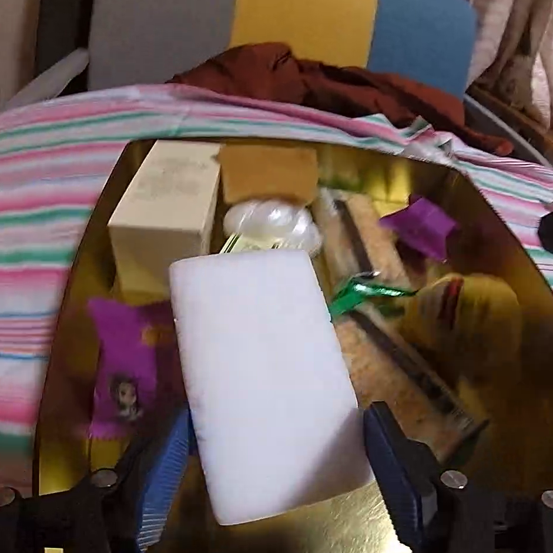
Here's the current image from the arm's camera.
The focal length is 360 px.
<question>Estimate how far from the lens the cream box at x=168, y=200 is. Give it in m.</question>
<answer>0.178 m</answer>
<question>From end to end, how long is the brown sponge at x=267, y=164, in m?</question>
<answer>0.060 m</answer>
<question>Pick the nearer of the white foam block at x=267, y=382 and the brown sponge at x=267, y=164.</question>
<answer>the white foam block</answer>
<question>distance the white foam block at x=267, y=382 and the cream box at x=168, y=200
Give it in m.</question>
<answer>0.114 m</answer>
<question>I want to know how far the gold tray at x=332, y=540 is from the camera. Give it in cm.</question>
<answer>13.2 cm</answer>
